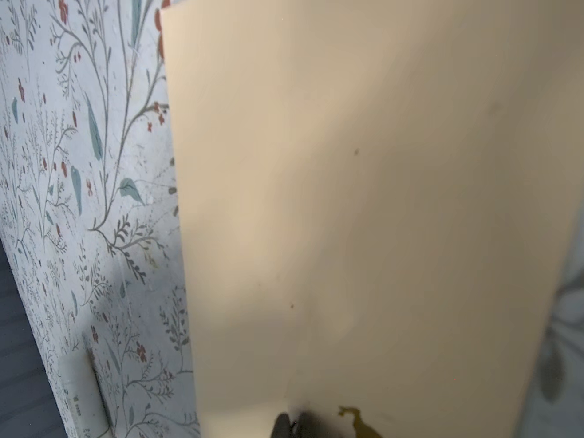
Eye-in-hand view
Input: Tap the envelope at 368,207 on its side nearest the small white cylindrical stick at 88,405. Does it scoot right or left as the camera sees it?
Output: Right.
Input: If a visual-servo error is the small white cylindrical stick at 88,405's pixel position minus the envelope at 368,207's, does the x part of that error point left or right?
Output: Left.
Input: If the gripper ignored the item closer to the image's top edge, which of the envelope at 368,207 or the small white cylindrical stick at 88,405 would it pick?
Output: The small white cylindrical stick.
